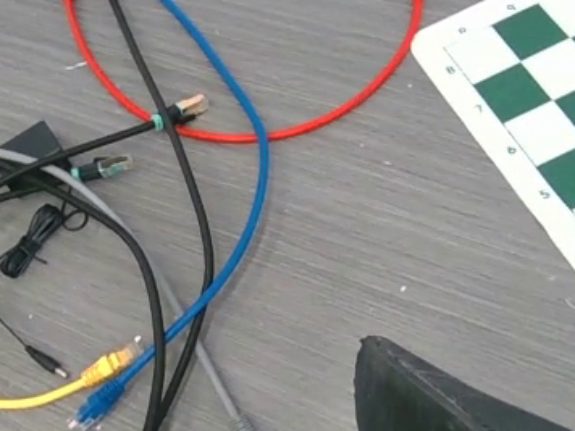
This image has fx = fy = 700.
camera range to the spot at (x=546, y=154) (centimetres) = 48
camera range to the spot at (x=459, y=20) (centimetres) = 54
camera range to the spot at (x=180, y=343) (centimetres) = 44
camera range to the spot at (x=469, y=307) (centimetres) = 44
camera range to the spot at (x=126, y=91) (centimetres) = 54
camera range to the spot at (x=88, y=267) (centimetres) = 47
